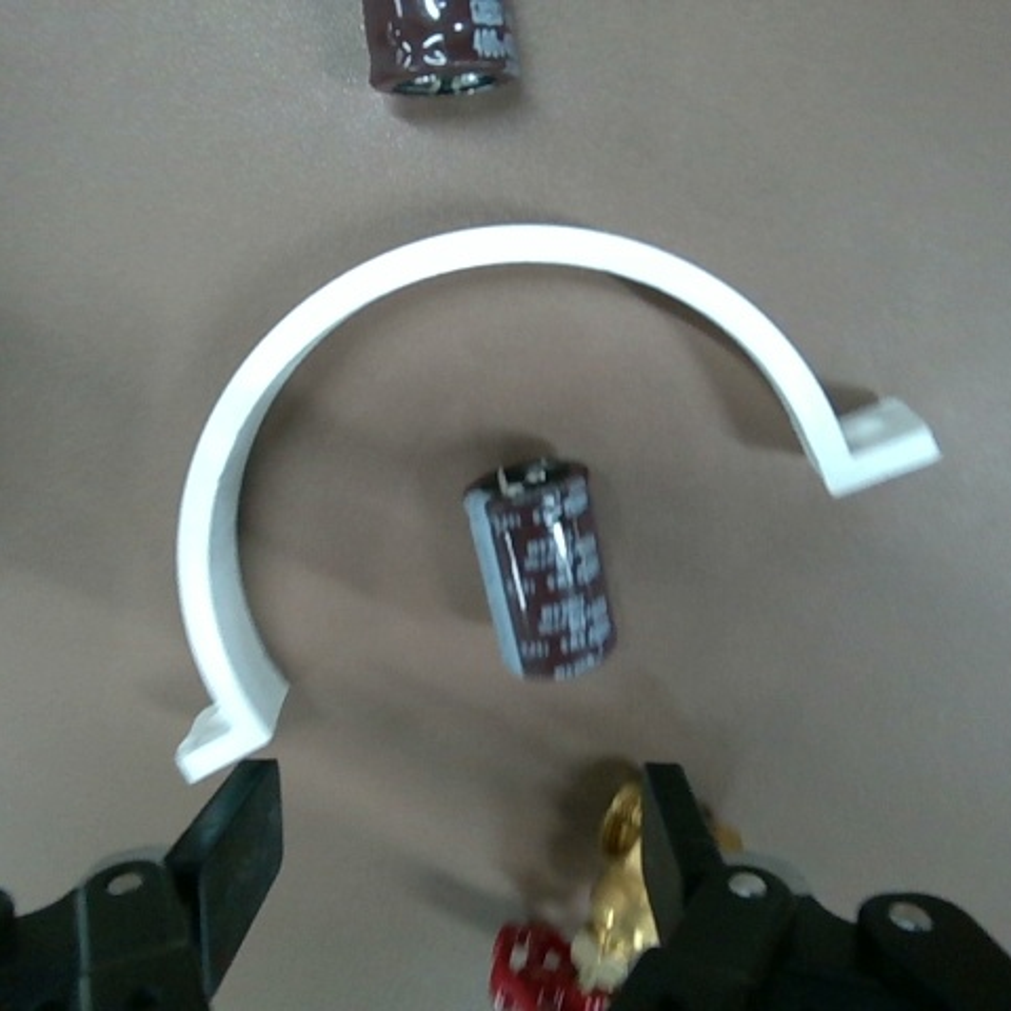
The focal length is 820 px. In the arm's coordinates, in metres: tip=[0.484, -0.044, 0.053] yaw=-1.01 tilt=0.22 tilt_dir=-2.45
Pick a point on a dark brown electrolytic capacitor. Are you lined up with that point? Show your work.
Dark brown electrolytic capacitor: pixel (430, 47)
Going straight down, the gripper lands at: (465, 673)
Offset right in the picture ≈ 0.000 m
Offset up in the picture ≈ 0.146 m
Picture right, in the arm's axes = (cos(yaw), sin(yaw)) = (cos(-1.01), sin(-1.01)) = (0.532, -0.847)
Picture up, in the arm's axes = (-sin(yaw), cos(yaw)) = (0.847, 0.532)
Move = offset right · picture right + offset up · picture up = 0.000 · (0.532, -0.847) + 0.146 · (0.847, 0.532) = (0.124, 0.078) m
New position = tip + move = (0.484, -0.044) + (0.124, 0.078) = (0.608, 0.034) m
Length of the move = √(0.124² + 0.078²) = 0.146 m
Lined up (within 0.02 m)? 0.146 ≥ 0.02, so no
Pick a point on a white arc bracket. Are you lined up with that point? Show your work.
White arc bracket: pixel (866, 447)
Going straight down, the gripper lands at: (465, 673)
Offset right in the picture ≈ 0.095 m
Offset up in the picture ≈ 0.064 m
Picture right, in the arm's axes = (cos(yaw), sin(yaw)) = (cos(-1.01), sin(-1.01)) = (0.532, -0.847)
Picture up, in the arm's axes = (-sin(yaw), cos(yaw)) = (0.847, 0.532)
Move = offset right · picture right + offset up · picture up = 0.095 · (0.532, -0.847) + 0.064 · (0.847, 0.532) = (0.105, -0.046) m
New position = tip + move = (0.484, -0.044) + (0.105, -0.046) = (0.589, -0.090) m
Length of the move = √(0.105² + (-0.046)²) = 0.115 m
Lined up (within 0.02 m)? 0.115 ≥ 0.02, so no
